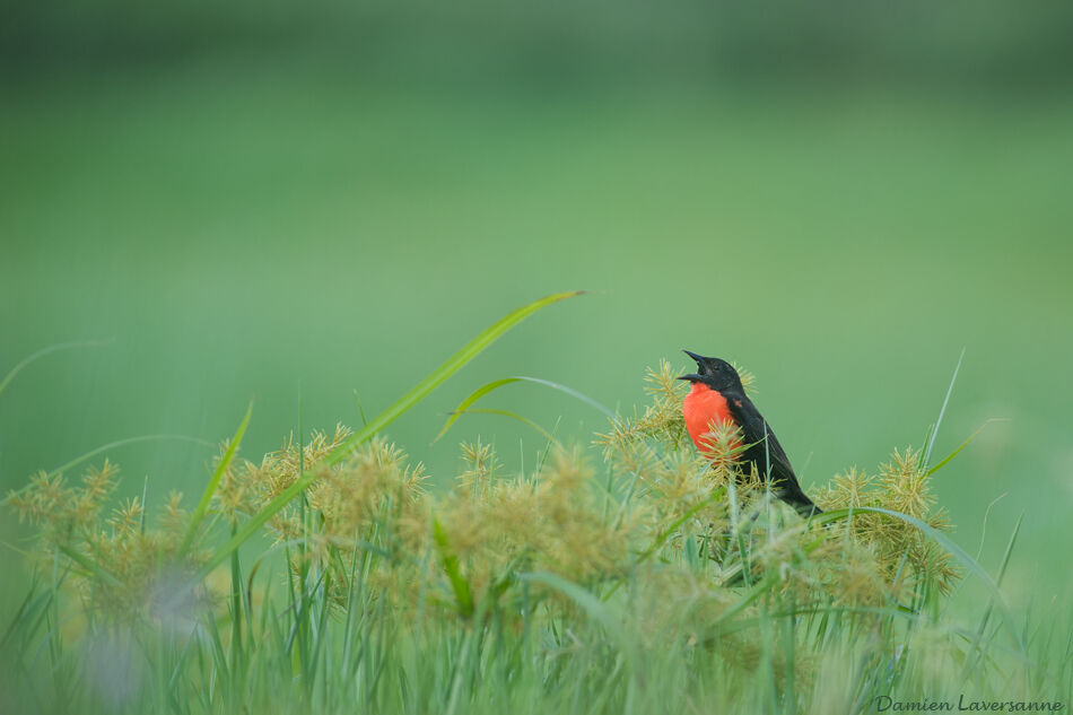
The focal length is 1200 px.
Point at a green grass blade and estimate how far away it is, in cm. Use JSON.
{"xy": [383, 423], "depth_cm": 86.4}
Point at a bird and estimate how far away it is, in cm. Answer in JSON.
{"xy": [755, 429], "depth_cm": 104.7}
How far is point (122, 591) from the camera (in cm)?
90.0
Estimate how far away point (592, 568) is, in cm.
82.3
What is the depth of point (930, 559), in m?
0.95
